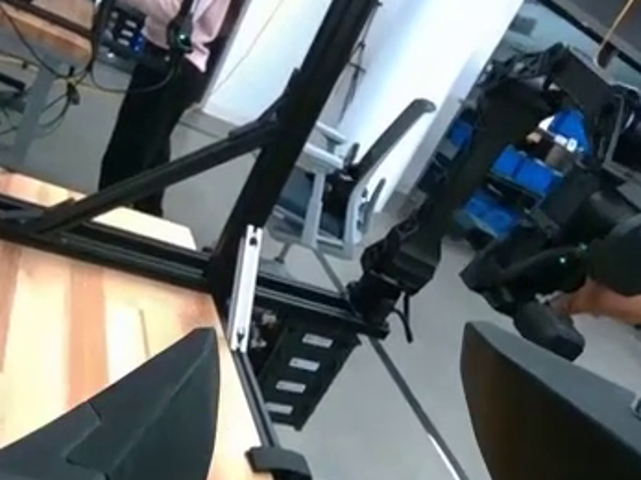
Please compute the straight-line distance between the spot at pixel 435,329 and the spot at pixel 564,469. Measure in centimetres. Format: JSON
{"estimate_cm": 386.5}

I'd like the distance from the camera to the spot at pixel 435,329. Measure in centimetres. Format: JSON
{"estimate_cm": 383.9}

Which is farther from the spot the photo was taken from, the spot at pixel 108,202 or the spot at pixel 76,360? Format: JSON
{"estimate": "spot at pixel 108,202"}

How distant is the spot at pixel 76,360 from the spot at pixel 338,60 in centimetres? Format: JSON
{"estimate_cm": 42.4}

Quick one: depth of the spot at pixel 338,60 in centimetres? Format: JSON
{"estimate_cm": 68.2}

Guess how far the spot at pixel 287,222 is from the lens. Measure in centimetres. Format: JSON
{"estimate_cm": 254.5}

